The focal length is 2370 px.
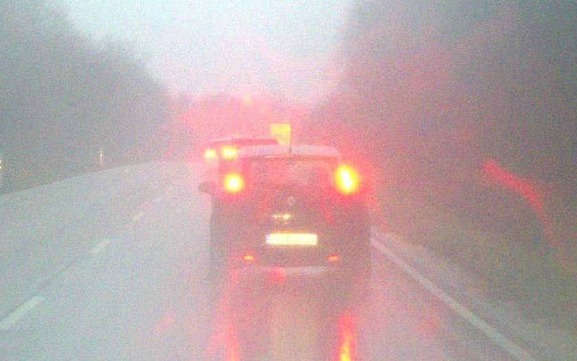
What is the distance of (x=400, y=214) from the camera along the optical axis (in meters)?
23.7

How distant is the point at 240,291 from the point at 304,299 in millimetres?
635

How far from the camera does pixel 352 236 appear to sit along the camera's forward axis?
2360 cm

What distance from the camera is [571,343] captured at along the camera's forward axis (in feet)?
59.8

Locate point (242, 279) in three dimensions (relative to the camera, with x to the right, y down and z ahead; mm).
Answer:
(-457, 972, 23519)

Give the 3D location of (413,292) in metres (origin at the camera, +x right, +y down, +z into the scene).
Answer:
(1.24, 1.10, 23.39)

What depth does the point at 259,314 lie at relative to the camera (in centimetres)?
2349

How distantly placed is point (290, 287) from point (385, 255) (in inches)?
39.1

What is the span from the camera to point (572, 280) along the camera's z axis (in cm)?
2422

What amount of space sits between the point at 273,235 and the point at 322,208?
56cm

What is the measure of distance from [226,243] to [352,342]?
158cm

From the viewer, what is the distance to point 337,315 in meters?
23.5

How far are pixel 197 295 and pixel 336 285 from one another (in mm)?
1393

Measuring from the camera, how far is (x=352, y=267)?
925 inches

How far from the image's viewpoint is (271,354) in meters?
23.5

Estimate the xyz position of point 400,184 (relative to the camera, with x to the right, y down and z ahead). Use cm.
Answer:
(111, 4, 2360)

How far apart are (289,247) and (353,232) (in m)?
0.66

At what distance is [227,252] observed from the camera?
23.5 meters
